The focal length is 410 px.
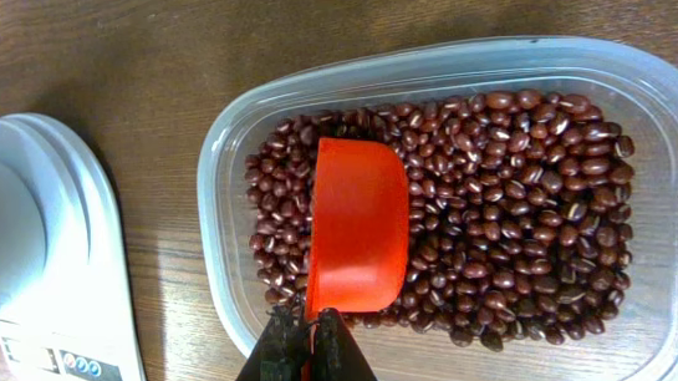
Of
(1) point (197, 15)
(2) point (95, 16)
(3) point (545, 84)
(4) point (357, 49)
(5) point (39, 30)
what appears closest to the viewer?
(3) point (545, 84)

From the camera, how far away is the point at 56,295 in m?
0.26

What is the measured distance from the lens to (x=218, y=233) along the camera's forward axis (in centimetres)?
15.8

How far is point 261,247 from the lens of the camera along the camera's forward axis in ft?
0.56

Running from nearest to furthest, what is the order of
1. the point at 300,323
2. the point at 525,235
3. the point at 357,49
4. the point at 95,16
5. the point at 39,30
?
the point at 300,323
the point at 525,235
the point at 357,49
the point at 95,16
the point at 39,30

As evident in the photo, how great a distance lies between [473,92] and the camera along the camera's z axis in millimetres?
140

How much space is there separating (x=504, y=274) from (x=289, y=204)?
85 mm

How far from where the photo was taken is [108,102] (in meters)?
0.26

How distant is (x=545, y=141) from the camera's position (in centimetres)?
14.3

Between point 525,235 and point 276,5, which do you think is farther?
point 276,5

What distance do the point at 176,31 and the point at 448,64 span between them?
18.3 centimetres

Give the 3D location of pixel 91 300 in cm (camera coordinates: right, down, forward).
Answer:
(-17.0, 7.6, 26.7)

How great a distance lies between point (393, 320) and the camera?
17.1cm

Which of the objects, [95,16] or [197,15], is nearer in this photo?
[197,15]

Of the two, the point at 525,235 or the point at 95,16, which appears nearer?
the point at 525,235

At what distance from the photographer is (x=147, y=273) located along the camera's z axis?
276 millimetres

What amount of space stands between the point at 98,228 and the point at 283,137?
0.17 metres

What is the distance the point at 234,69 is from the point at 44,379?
1.000ft

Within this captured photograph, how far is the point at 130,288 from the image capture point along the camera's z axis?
0.28 meters

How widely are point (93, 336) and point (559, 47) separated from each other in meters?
0.32

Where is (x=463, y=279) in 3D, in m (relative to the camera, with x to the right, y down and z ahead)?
(0.048, 0.034, 0.159)

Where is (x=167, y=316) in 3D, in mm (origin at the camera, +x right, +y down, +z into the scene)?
(-120, 88, 276)
